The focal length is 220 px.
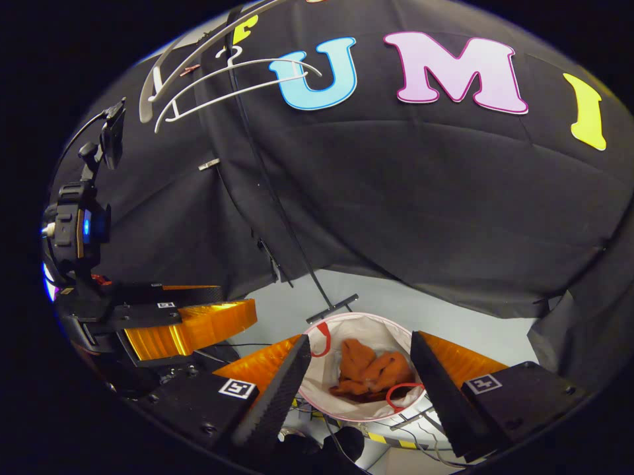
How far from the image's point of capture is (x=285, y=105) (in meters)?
0.599

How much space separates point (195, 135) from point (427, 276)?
4.378 ft

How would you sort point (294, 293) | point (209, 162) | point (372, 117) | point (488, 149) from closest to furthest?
point (488, 149) → point (372, 117) → point (209, 162) → point (294, 293)

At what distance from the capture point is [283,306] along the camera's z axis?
1269 mm

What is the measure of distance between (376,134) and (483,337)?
1.060 m

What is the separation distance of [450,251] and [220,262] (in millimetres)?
1265

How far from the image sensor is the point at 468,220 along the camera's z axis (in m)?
0.536

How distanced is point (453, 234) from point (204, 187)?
1.140 m

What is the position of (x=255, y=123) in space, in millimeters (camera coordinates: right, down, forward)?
(-274, -521, 722)

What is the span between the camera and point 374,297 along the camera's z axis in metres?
1.029

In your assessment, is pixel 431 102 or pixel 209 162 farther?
pixel 209 162

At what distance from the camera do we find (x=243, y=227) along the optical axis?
3.752ft

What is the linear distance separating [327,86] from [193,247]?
1.166 m

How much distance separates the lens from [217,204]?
40.49 inches

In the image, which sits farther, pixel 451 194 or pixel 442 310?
pixel 442 310

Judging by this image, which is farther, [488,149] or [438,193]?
[438,193]

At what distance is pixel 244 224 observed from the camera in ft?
3.725

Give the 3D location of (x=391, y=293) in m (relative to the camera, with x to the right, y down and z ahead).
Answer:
(0.378, 0.332, 1.000)

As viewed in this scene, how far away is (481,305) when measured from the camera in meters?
0.715

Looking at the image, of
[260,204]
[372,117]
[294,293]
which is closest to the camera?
[372,117]

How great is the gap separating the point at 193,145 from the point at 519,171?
4.173ft

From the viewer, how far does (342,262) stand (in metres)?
1.184

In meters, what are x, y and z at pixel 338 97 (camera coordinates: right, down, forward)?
(0.038, -0.471, 0.496)
